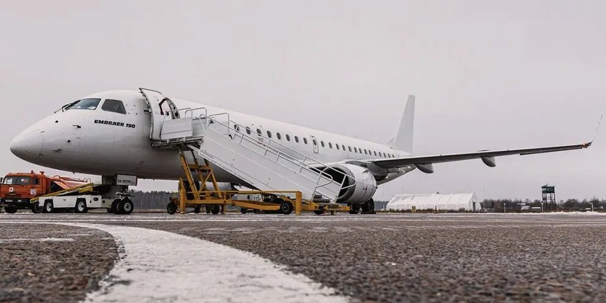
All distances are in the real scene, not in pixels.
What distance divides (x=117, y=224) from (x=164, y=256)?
4.10 meters

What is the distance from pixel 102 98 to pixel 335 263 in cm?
1256

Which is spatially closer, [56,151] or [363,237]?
[363,237]

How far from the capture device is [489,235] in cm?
461

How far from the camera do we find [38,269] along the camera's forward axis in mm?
2104

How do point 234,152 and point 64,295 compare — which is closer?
point 64,295

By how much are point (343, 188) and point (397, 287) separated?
1259 centimetres

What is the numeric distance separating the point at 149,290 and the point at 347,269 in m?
0.82

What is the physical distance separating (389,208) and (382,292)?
54590mm

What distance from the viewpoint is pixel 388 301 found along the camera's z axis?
55.6 inches

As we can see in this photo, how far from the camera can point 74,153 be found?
1252 cm

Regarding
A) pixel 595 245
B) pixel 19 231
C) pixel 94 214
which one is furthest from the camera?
pixel 94 214

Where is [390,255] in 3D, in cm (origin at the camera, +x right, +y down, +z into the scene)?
(46, 55, 274)

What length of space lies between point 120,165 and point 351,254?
1188cm

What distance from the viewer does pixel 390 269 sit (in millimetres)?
2111

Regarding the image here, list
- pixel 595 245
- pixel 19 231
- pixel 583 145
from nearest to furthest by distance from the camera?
1. pixel 595 245
2. pixel 19 231
3. pixel 583 145

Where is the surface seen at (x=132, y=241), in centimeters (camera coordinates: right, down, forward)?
(-118, 62, 355)

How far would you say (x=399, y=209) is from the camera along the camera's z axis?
54.3 m

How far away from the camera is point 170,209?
1501 cm

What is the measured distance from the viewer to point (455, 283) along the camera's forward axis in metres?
1.77

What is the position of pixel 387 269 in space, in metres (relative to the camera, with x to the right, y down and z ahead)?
(0.35, 0.49, 2.13)

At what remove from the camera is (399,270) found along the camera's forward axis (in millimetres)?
2098

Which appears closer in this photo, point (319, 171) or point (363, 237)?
point (363, 237)
